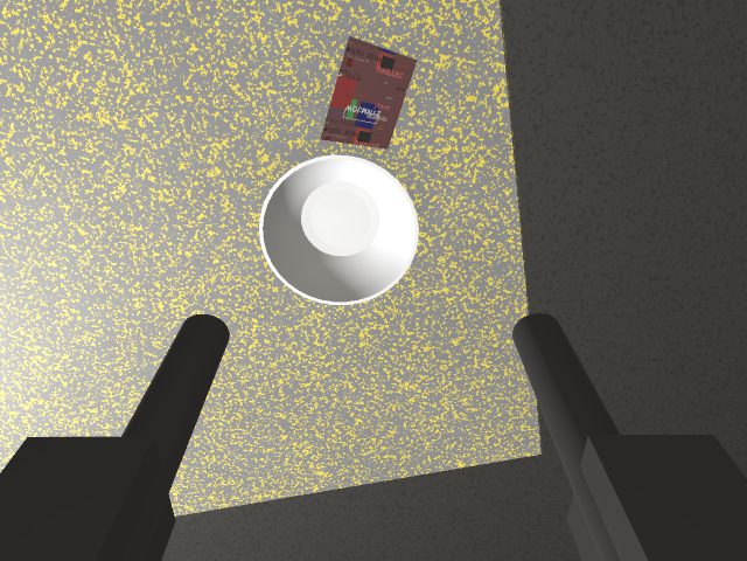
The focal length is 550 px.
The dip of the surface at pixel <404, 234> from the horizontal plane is 59 deg.
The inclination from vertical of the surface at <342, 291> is 26 deg.
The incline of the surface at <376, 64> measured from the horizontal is 40 deg.
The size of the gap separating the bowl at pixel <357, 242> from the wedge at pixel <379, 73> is 10 millimetres.
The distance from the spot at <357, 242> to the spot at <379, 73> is 141 millimetres.
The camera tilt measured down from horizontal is 65 deg.
